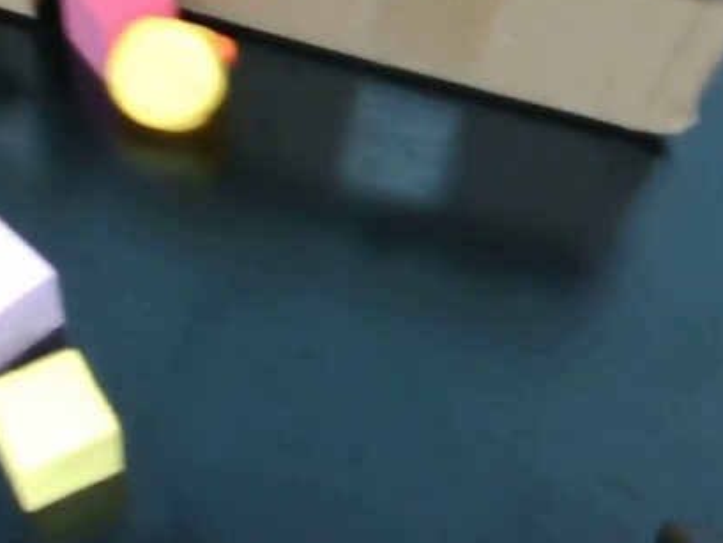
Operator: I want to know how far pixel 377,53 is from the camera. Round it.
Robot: Along the camera's viewing axis, pixel 377,53 is 51 centimeters out.
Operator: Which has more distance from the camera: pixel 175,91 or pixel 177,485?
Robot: Of pixel 177,485 and pixel 175,91, the camera is farther from pixel 175,91.
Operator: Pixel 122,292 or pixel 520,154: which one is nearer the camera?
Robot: Measured from the camera, the closer of pixel 122,292 and pixel 520,154 is pixel 122,292.
